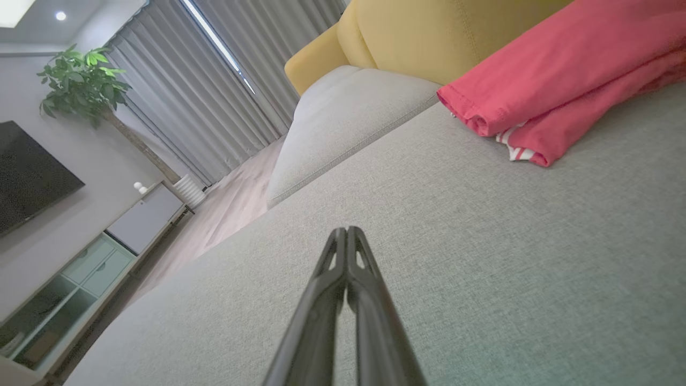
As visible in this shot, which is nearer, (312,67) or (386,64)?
(386,64)

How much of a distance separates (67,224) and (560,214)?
3048 millimetres

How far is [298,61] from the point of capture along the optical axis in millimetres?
2495

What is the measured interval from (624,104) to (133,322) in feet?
2.273

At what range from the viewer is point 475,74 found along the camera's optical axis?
0.939 feet

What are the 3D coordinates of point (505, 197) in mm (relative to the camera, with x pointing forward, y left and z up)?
(199, -123, 13)

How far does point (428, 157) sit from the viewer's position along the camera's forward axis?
29.5cm

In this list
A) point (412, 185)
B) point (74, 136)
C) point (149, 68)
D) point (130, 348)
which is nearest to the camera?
point (412, 185)

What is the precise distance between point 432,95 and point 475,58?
106 millimetres

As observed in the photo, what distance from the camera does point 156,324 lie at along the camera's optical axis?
14.56 inches

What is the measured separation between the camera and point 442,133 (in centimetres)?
32.3

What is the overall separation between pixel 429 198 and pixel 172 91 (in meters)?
4.089

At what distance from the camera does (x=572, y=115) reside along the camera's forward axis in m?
0.192

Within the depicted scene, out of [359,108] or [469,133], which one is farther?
[359,108]

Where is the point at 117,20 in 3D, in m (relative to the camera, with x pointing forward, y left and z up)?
(2.791, 2.533, 2.167)

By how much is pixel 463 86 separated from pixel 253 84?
11.862 ft

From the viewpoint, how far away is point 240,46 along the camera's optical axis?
3.103m

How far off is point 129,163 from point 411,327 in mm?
3756

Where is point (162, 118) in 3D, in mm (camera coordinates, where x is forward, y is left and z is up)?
(3432, 2400, 1263)

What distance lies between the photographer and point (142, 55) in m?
3.053

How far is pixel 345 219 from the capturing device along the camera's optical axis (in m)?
0.289

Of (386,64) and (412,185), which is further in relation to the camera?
(386,64)

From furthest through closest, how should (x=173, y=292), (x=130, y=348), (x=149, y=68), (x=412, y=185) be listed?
(x=149, y=68) → (x=173, y=292) → (x=130, y=348) → (x=412, y=185)
